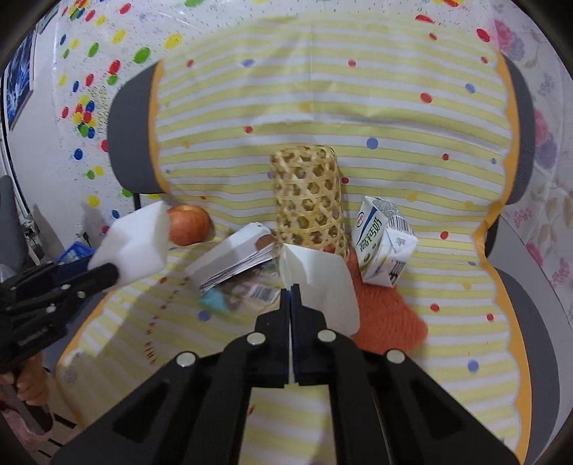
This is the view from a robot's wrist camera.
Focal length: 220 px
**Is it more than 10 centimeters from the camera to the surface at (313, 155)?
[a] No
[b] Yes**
[b]

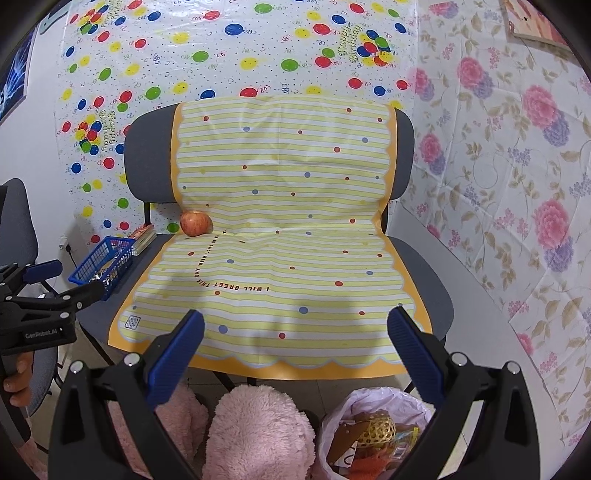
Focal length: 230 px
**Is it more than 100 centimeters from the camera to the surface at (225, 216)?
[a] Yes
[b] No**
[b]

